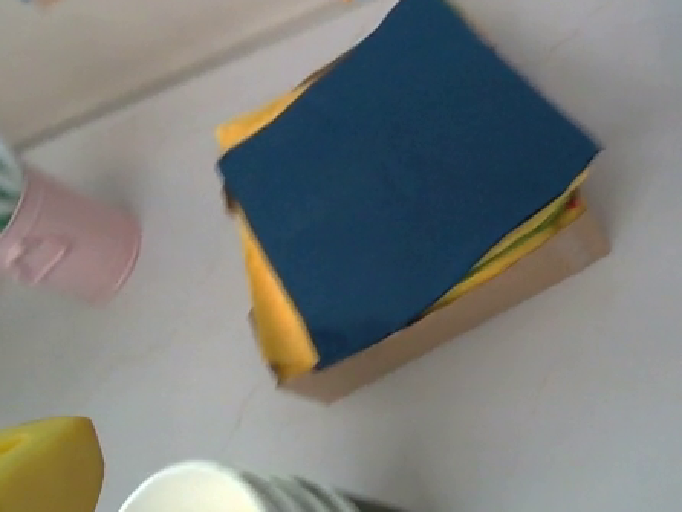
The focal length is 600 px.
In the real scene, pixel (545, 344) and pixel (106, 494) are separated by 34.8 centimetres, point to point.
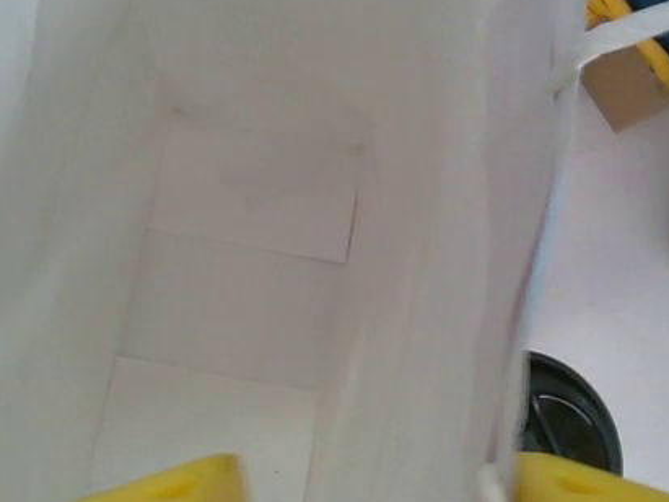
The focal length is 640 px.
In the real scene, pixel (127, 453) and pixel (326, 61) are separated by 21.5 centimetres, point to point.
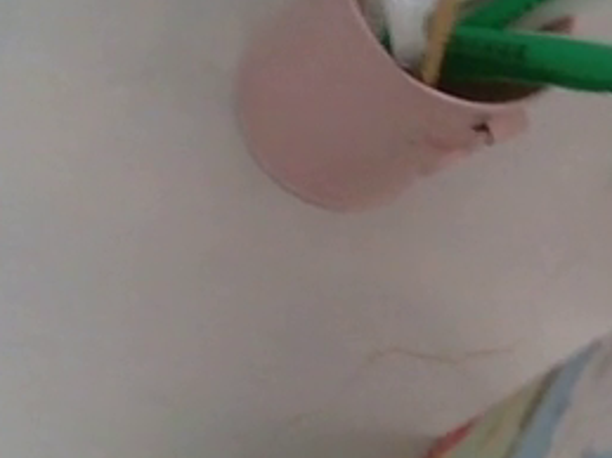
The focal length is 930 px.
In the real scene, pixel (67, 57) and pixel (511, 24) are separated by 17.6 centimetres, point to point.
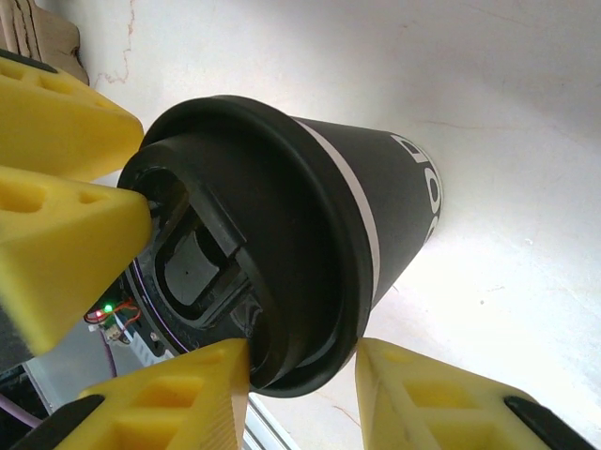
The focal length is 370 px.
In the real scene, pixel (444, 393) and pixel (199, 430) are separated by 4.6 centimetres, point to point.
